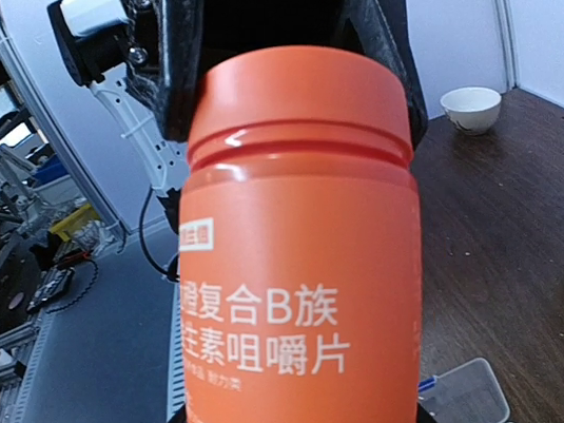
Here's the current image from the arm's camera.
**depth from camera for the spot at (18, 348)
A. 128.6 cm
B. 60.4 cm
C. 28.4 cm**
B

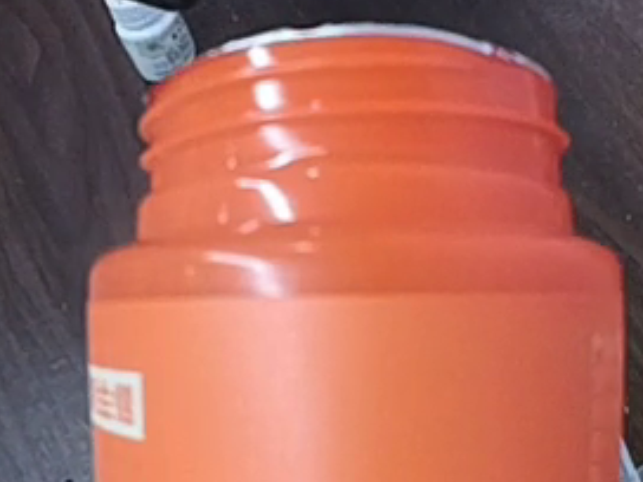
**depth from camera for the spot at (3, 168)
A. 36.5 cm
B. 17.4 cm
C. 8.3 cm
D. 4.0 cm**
A

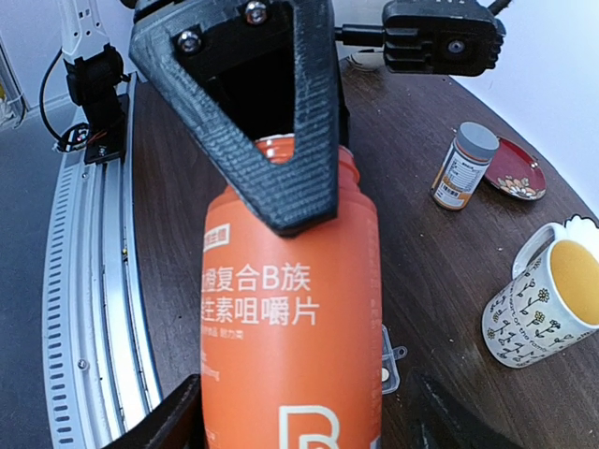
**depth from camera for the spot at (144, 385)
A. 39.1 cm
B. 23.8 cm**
B

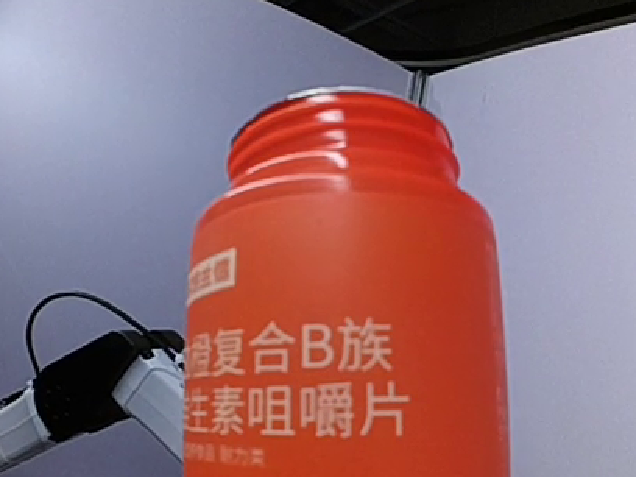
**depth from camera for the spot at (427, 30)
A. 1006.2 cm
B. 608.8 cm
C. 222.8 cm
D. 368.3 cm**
D

